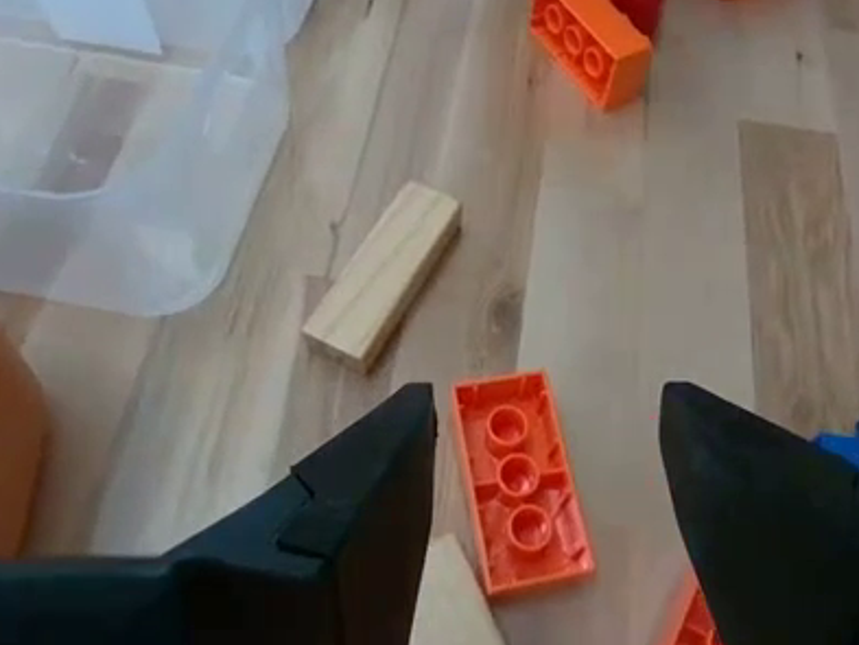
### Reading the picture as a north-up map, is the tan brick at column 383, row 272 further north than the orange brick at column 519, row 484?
Yes.

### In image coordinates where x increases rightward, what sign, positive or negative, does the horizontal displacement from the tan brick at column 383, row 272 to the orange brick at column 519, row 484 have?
Positive.

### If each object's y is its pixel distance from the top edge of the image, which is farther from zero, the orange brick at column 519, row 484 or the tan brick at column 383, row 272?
The orange brick.

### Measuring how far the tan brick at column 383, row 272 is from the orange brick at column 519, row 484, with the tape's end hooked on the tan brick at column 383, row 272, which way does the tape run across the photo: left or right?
Right.

